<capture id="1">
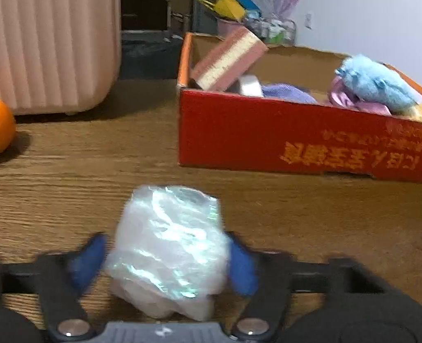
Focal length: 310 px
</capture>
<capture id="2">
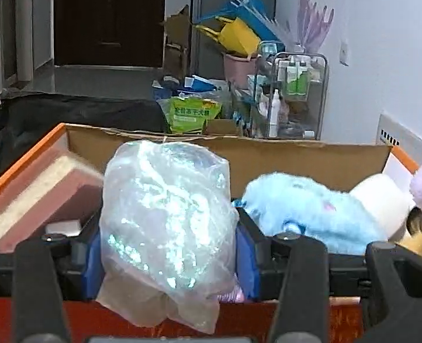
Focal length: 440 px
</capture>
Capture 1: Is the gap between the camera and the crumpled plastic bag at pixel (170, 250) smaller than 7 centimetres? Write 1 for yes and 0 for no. 0
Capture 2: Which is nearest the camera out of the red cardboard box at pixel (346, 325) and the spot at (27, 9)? the red cardboard box at pixel (346, 325)
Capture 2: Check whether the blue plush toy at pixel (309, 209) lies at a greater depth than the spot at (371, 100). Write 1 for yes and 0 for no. 0
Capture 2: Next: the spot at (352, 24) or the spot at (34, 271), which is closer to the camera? the spot at (34, 271)
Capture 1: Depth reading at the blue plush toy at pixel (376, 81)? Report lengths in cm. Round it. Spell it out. twenty-six centimetres
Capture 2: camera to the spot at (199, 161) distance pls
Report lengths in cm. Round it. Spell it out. fifteen centimetres
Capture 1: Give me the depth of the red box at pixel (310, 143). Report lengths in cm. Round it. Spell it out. twenty-five centimetres
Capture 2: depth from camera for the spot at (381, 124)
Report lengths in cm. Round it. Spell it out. one hundred thirty-eight centimetres
